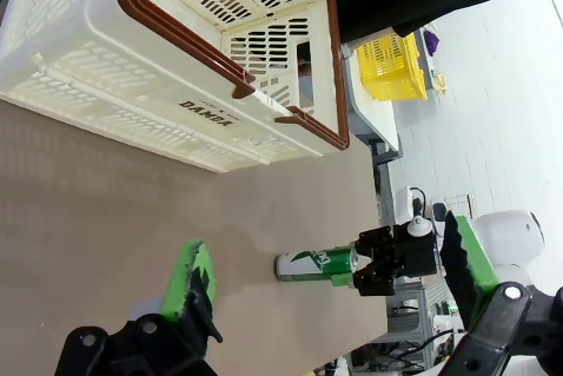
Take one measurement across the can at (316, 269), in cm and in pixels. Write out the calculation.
Actual size: about 5.0 cm
Endpoints: (315, 251), (318, 280)
Size in pixels = sqrt((318 - 315)^2 + (280 - 251)^2) = 29 px
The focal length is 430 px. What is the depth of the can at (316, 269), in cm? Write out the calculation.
Distance from the camera = focal length * actual size / size in pixels = 430 * 5.0 / 29 = 74.1 cm
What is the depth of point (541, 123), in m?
4.171
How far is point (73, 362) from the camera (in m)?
0.083
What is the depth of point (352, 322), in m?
0.966
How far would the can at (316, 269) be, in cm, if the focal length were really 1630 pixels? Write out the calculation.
Distance from the camera = focal length * actual size / size in pixels = 1630 * 5.0 / 29 = 281.0 cm
